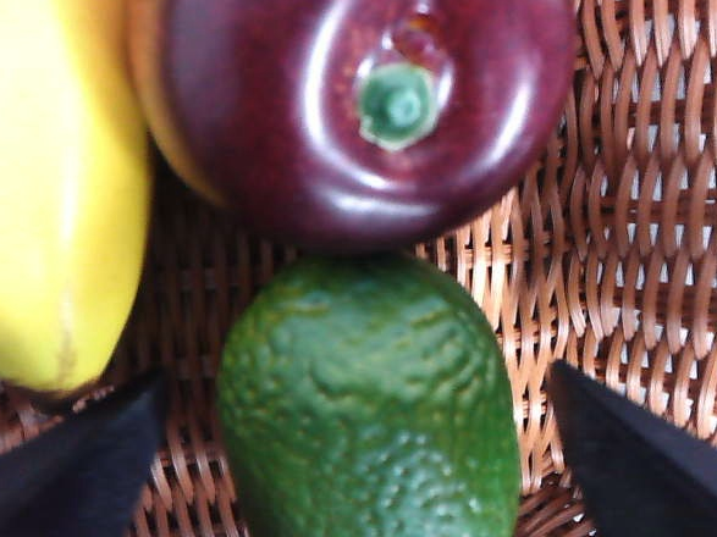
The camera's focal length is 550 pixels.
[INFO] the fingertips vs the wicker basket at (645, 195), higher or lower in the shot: Lower.
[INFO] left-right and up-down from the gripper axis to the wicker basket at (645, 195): Right by 6.6 centimeters, up by 3.6 centimeters.
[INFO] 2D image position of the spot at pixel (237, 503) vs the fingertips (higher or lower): Lower.
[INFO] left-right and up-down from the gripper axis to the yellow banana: Left by 5.1 centimeters, up by 5.2 centimeters.
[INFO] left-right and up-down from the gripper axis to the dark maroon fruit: Left by 0.0 centimeters, up by 6.4 centimeters.
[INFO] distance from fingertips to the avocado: 3.6 centimeters.
